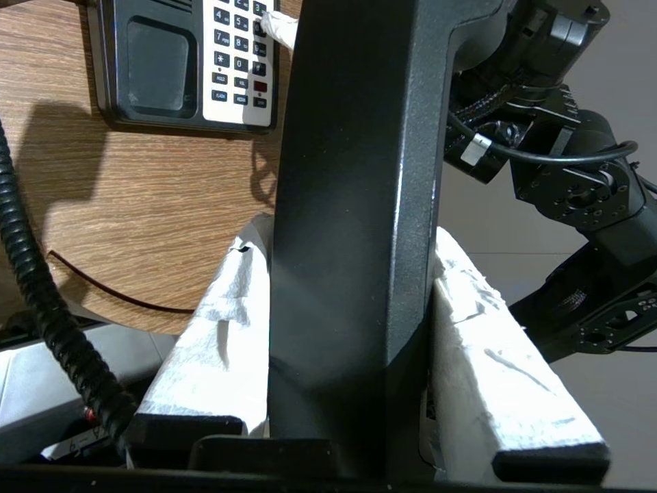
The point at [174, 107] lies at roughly 30.4 centimeters from the camera.
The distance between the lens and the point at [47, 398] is 55.4 centimeters.
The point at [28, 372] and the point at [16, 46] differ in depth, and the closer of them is the point at [16, 46].
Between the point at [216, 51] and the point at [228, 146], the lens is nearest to the point at [216, 51].
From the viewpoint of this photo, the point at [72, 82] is 28.3 centimeters away.
